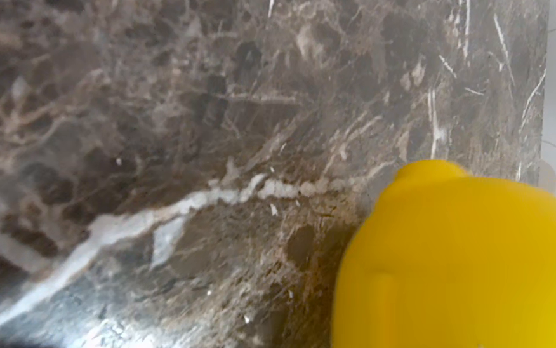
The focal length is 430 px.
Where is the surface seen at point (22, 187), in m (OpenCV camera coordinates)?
(-0.050, 0.002, 0.084)

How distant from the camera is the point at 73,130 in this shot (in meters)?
0.090

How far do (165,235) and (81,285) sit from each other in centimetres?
2.3

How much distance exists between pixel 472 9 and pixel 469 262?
19.3cm

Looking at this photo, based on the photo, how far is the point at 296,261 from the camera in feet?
0.510

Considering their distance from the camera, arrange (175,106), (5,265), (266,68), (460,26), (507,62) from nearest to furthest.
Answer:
(5,265) → (175,106) → (266,68) → (460,26) → (507,62)

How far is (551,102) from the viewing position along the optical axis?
0.507 meters

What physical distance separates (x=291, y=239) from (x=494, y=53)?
0.235 metres

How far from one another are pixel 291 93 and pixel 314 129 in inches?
0.72

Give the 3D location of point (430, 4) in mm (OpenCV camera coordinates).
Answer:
(78, -81, 215)

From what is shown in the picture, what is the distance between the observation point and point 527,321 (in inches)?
4.49

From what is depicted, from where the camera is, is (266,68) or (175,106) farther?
(266,68)

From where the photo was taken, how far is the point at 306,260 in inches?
6.32

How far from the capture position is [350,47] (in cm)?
16.4

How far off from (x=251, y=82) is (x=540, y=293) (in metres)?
0.097

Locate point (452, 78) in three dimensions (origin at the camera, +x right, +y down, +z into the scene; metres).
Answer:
(0.102, -0.053, 0.247)

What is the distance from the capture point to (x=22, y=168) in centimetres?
8.4

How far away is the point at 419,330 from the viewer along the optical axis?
0.121 metres

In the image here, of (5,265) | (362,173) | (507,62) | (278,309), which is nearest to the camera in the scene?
(5,265)

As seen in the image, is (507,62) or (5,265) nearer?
(5,265)

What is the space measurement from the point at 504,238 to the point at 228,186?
82 millimetres

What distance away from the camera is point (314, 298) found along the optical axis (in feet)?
0.552
